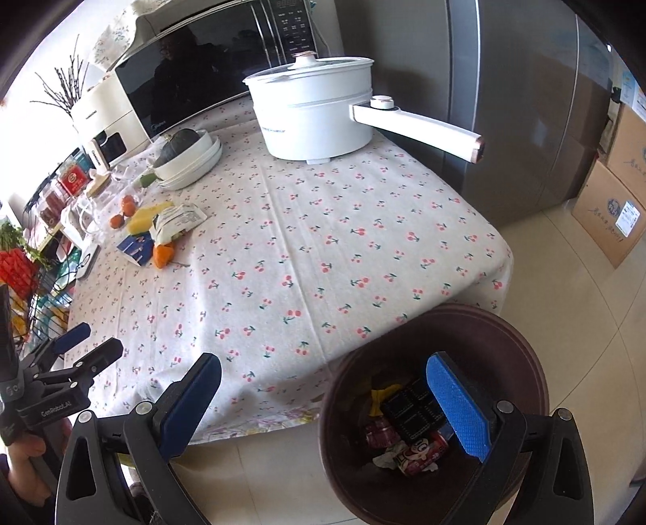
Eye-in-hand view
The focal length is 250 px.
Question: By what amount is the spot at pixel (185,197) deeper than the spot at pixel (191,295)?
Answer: 145 mm.

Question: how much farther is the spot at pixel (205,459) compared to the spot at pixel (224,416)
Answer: 204 mm.

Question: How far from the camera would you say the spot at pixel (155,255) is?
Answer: 308 mm.

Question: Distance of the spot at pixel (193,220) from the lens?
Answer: 353 mm.

